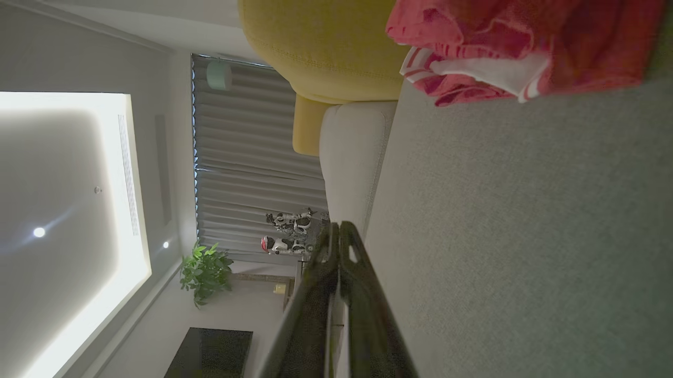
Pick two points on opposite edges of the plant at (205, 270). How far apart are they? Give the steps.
Physical size ≈ 73.9 cm
Endpoints: (204, 304), (207, 249)
Apparent size = √((207 - 204)² + (304 - 249)²) = 55 px
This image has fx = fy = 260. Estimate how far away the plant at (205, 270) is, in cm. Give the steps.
Distance = focal length × physical size / apparent size = 260 × 73.9 / 55 = 349.3 cm
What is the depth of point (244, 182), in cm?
393.6
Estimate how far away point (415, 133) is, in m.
0.30
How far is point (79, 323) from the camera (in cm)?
221.1
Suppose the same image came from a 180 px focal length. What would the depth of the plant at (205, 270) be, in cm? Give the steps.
Distance = focal length × physical size / apparent size = 180 × 73.9 / 55 = 241.9 cm
